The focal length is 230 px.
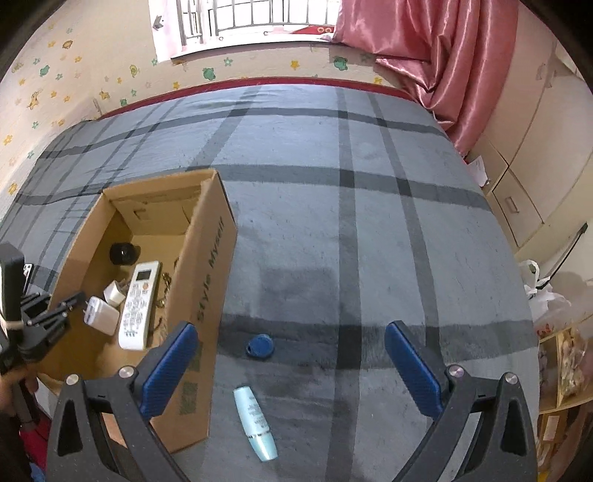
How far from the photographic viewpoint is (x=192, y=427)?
6.28 inches

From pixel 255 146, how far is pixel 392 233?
1.136ft

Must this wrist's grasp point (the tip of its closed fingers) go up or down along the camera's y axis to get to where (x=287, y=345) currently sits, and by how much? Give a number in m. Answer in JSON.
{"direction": "down", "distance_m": 0.065}

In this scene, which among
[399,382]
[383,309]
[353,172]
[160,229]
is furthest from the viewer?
[353,172]

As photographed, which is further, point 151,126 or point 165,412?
point 151,126

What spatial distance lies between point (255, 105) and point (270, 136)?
216mm

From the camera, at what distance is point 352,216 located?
1.153 ft

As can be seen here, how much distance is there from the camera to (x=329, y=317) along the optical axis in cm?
26.7

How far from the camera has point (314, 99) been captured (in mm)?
595

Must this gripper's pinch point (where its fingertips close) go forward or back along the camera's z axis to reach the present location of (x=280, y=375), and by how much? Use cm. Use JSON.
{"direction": "forward", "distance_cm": 10.3}

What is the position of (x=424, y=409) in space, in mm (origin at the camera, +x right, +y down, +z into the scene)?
(50, 58, 62)

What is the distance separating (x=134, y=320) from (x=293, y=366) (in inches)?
8.31

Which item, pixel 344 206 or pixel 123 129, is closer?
pixel 344 206

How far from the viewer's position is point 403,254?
0.31 metres

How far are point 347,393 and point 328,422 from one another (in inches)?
1.53

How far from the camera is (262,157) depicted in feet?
1.45

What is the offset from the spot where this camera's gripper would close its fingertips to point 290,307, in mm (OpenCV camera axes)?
(-4, 25, 146)

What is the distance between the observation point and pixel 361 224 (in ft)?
1.12

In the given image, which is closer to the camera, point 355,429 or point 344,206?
point 355,429

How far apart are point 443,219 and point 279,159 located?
1.117 feet

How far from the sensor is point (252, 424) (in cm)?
18.4

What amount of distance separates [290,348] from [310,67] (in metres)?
1.23

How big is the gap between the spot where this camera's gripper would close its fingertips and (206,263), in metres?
0.14

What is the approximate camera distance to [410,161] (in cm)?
44.0

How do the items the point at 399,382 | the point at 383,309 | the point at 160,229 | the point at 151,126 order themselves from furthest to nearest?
1. the point at 151,126
2. the point at 160,229
3. the point at 383,309
4. the point at 399,382

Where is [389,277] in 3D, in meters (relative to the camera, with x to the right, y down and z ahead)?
(0.132, 0.027, 0.292)

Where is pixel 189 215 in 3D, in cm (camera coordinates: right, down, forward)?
(-15.1, -6.1, 30.7)
